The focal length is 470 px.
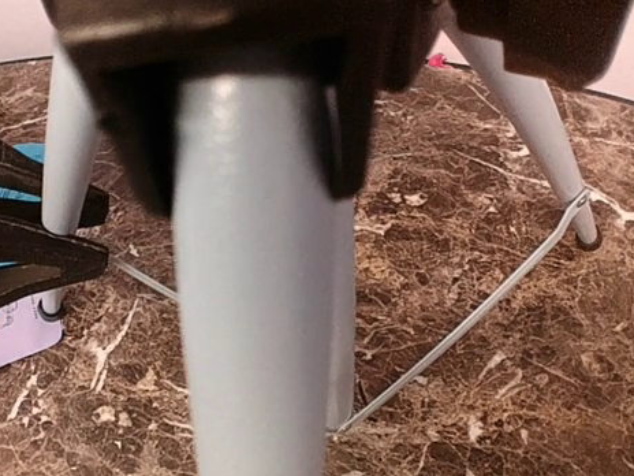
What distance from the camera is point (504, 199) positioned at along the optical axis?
1.078 feet

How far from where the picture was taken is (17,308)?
0.303 meters

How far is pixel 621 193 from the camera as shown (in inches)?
12.82

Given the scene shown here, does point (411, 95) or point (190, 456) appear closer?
point (190, 456)

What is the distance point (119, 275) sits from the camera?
1.035ft

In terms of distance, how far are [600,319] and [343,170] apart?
303mm

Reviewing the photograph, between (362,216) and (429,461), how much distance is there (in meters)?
0.169

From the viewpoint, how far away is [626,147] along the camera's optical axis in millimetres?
353

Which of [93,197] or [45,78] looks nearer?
[93,197]

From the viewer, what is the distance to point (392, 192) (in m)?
0.339

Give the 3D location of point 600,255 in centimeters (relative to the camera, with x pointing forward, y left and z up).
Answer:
(29.7, -20.5, -0.9)

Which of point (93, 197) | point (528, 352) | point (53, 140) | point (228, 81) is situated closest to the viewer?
point (228, 81)

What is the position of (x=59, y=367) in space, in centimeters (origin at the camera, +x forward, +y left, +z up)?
(27.7, 17.5, -8.8)

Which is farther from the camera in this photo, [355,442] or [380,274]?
[380,274]

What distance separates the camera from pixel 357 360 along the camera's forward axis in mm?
271

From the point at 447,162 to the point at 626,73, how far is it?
24.1 cm

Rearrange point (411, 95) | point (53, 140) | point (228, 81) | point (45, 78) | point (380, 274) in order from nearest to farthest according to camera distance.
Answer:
point (228, 81) → point (53, 140) → point (380, 274) → point (411, 95) → point (45, 78)

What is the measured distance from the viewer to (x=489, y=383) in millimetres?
256

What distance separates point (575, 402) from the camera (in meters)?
0.242

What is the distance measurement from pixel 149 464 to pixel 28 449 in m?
0.092

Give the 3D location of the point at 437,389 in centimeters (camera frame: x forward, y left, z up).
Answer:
(25.7, -7.1, -8.6)

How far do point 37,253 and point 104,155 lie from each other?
0.945ft

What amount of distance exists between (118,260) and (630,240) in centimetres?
38.4
